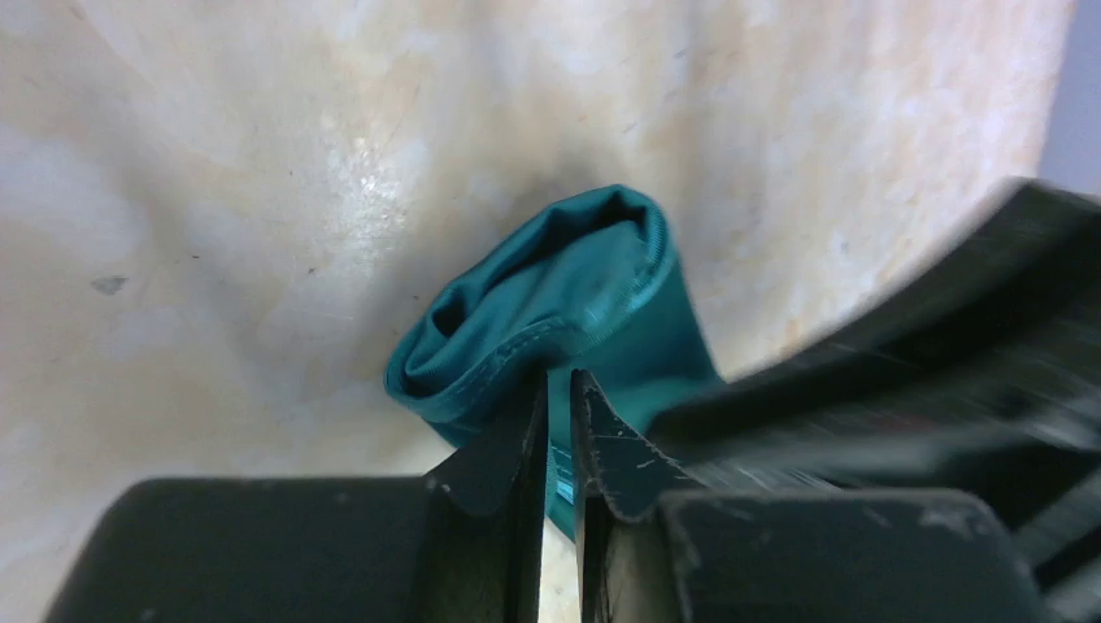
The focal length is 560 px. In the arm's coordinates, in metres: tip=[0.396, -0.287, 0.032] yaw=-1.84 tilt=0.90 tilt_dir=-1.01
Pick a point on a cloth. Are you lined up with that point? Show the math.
Cloth: pixel (571, 301)
Going straight down, the gripper lands at: (555, 382)
Gap right in the picture ≈ -0.005 m, ignoring height (the point only appears right of the landing spot because of the viewpoint)
Gap up in the picture ≈ 0.025 m
Picture right, in the arm's axes = (cos(yaw), sin(yaw)) = (cos(-1.84), sin(-1.84)) = (-0.266, -0.964)
Picture up, in the arm's axes = (-sin(yaw), cos(yaw)) = (0.964, -0.266)
Move = gap right · picture right + gap up · picture up = -0.005 · (-0.266, -0.964) + 0.025 · (0.964, -0.266) = (0.025, -0.002) m
New position = tip + move = (0.396, -0.287) + (0.025, -0.002) = (0.421, -0.289) m
Distance to move = √(0.025² + (-0.002)²) = 0.025 m
Lined up (within 0.02 m)? 0.025 ≥ 0.02, so no
